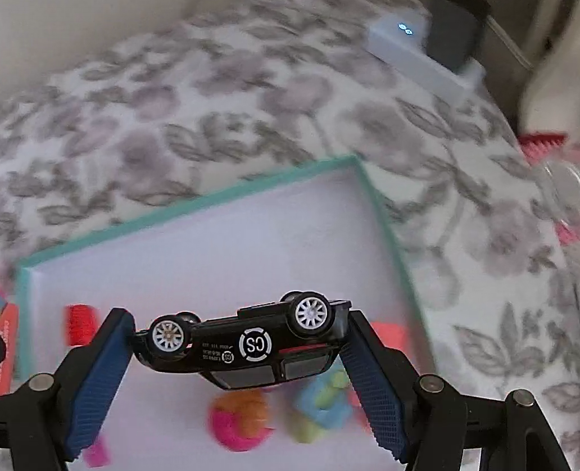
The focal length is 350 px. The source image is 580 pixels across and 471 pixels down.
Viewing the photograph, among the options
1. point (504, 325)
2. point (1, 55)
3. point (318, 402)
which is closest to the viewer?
point (318, 402)

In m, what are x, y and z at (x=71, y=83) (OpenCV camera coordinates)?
(-0.270, -0.193, 0.341)

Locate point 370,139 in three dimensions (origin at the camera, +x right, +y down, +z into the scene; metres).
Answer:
(0.067, -0.076, 0.269)

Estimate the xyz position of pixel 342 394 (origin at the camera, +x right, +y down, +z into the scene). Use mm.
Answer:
(34, 94, 190)

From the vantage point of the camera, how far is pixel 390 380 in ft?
0.251

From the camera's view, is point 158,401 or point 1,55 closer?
point 158,401

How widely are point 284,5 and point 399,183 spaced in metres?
0.261

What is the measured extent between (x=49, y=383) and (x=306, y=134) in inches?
10.08

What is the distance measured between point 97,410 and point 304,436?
0.153 meters

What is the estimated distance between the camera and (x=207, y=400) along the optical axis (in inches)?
8.26

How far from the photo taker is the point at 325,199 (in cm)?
25.1

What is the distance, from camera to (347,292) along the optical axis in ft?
0.749

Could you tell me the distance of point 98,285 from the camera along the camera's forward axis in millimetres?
243

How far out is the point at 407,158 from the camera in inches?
10.25

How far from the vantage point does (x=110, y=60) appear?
1.129 feet

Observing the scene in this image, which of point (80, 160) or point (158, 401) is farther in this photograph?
point (80, 160)

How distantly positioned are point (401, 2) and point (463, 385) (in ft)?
1.298

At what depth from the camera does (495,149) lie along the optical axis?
25.7cm

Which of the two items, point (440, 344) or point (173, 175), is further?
point (173, 175)

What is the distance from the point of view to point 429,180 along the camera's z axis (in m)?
0.253

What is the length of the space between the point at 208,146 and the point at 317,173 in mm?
102

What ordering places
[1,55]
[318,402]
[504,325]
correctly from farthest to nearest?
[1,55] → [504,325] → [318,402]

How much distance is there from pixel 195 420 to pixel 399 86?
1.043 ft
